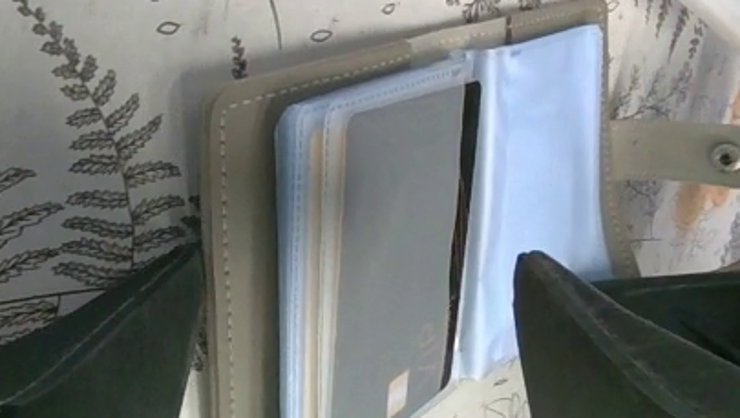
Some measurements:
Input: What depth does the camera see the spot at (15,260) at?
A) 4.9 in
B) 8.0 in
Output: A) 4.9 in
Input: What depth does the camera see the spot at (549,391) at?
A) 8.1 in
B) 3.0 in
C) 4.9 in
Output: C) 4.9 in
Input: What depth does the camera see the spot at (514,61) at?
A) 2.7 in
B) 8.0 in
C) 4.7 in
Output: B) 8.0 in
Input: What depth does the camera see the spot at (728,413) at?
A) 5.3 in
B) 3.0 in
C) 9.5 in
Output: B) 3.0 in
Input: What depth does the camera see the spot at (412,236) at?
A) 14.1 in
B) 3.7 in
C) 7.2 in
Output: C) 7.2 in
Input: What depth does the camera see the spot at (507,407) at?
A) 6.5 in
B) 10.7 in
C) 17.7 in
Output: B) 10.7 in
Input: Along the viewing direction, how far away is the spot at (72,4)?
A) 0.8 in
B) 2.7 in
C) 4.7 in
D) 1.5 in
Output: C) 4.7 in
Input: In three-dimensional space, how far apart are the spot at (507,407) and the spot at (514,61)?
A) 5.0 in
B) 10.4 in
Output: A) 5.0 in
